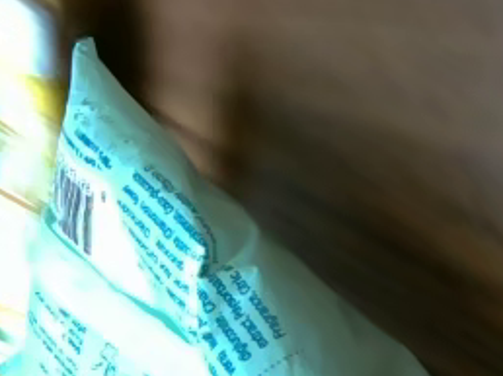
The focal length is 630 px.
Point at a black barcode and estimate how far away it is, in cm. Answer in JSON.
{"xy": [71, 193], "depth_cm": 10.8}
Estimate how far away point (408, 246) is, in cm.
13.0
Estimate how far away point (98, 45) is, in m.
0.195
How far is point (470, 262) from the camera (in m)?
0.120
